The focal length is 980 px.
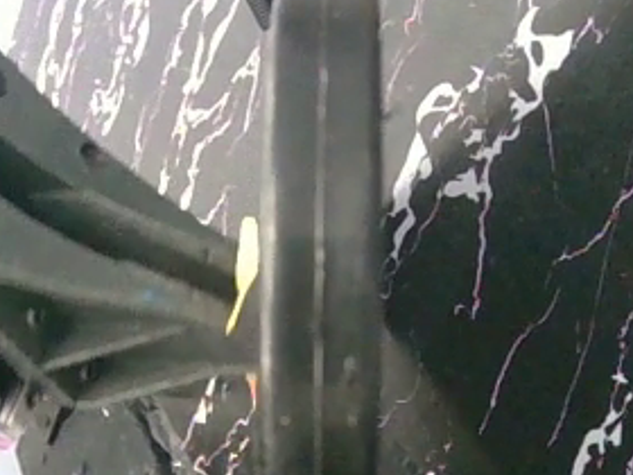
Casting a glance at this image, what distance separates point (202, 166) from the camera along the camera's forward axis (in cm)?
51.4

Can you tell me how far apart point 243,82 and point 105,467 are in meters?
0.225

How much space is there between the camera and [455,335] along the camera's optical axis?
33.1 centimetres

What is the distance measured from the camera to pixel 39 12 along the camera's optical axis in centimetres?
80.5

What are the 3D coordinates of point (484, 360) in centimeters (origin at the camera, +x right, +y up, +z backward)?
(5.5, -4.1, -31.7)

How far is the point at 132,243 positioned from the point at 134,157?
1.022 ft

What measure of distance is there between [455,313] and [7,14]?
0.652 m

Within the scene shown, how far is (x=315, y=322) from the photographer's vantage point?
6.2 centimetres

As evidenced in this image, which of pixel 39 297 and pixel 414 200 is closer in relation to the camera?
pixel 39 297

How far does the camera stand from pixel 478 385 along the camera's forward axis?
0.317 metres

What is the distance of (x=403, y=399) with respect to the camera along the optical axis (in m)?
0.346

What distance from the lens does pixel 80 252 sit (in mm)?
272

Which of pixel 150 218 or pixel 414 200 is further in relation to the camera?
pixel 414 200

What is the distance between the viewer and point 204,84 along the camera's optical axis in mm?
531

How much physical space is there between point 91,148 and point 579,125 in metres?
0.146

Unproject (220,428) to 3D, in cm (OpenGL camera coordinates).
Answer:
(-4.4, -8.9, -44.9)

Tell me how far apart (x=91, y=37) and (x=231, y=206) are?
26.4 centimetres

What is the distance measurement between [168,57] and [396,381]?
0.293 m

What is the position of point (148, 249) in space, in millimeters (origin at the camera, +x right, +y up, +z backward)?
(-49, -4, -288)

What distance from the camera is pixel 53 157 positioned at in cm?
27.8
